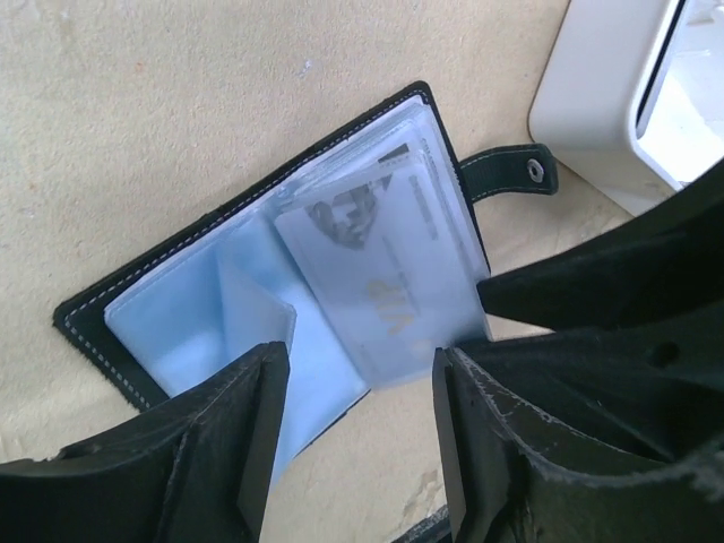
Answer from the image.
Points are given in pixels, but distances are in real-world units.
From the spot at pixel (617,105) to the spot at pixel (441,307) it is 10.7 cm.
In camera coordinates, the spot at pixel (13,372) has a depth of 14.8 cm.
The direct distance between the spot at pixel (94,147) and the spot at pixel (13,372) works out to 7.1 cm.
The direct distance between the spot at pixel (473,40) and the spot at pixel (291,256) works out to 12.5 cm.
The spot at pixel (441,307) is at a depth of 18.9 cm.
